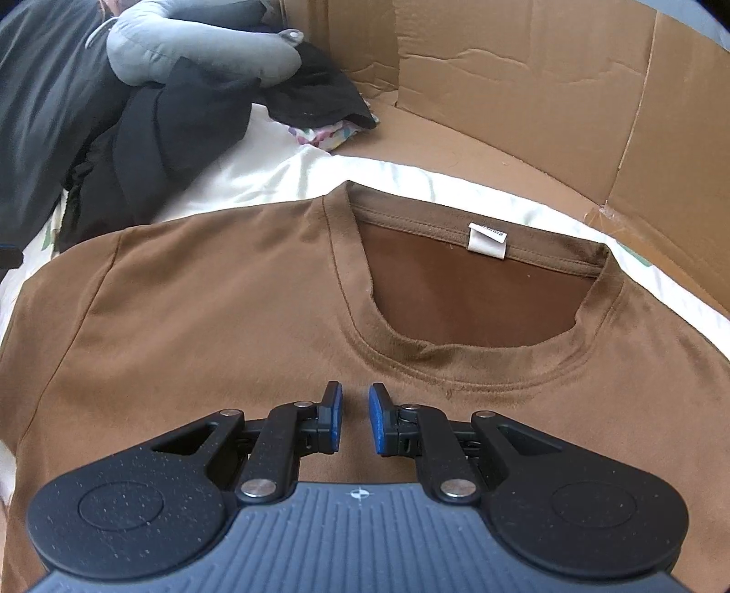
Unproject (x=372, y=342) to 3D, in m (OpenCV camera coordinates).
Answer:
(0.006, 0.019, 0.181)

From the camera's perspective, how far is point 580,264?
188mm

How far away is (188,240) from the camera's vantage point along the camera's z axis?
0.232m

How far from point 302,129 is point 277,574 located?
1.230 ft

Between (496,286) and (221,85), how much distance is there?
29.3 centimetres

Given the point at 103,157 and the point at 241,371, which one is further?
the point at 103,157

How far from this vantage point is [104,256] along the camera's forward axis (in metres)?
0.228

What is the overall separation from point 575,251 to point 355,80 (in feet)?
1.362

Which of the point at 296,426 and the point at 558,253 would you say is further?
the point at 558,253

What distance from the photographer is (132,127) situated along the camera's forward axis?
0.794 feet

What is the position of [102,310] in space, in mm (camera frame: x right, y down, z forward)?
(-199, 3, 206)

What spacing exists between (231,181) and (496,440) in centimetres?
27.8

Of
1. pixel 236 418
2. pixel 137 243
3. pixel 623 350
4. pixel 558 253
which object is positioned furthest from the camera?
pixel 137 243

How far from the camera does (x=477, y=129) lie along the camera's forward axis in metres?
0.343

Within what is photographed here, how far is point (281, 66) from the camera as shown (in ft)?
1.074

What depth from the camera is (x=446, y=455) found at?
0.221 feet

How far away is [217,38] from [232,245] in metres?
0.260

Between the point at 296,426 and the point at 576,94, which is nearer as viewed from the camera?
the point at 296,426

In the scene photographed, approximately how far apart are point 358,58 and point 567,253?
0.403m

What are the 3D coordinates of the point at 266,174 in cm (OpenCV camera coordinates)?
(-8.2, -11.4, 26.9)

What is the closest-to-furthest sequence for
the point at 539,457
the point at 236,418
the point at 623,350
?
the point at 539,457 → the point at 236,418 → the point at 623,350

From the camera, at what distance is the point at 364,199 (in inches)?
9.03

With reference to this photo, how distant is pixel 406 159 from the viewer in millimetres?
329
